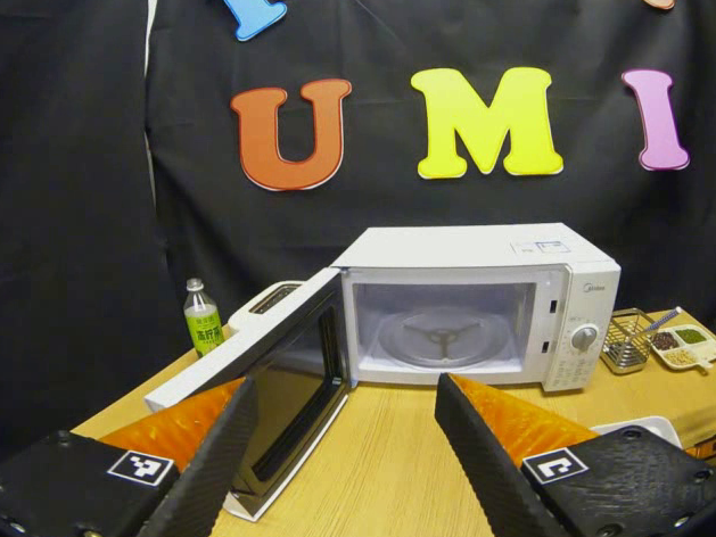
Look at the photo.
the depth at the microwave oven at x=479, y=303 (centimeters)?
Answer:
64.9
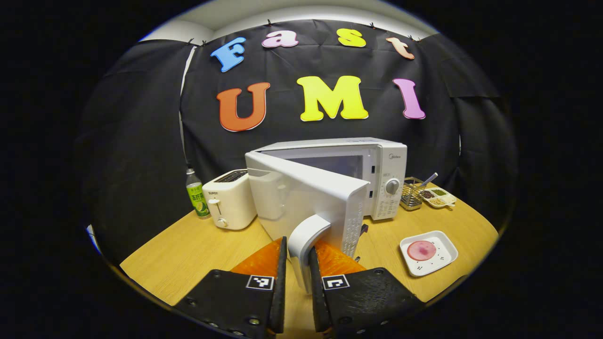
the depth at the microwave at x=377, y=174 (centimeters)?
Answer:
33.8
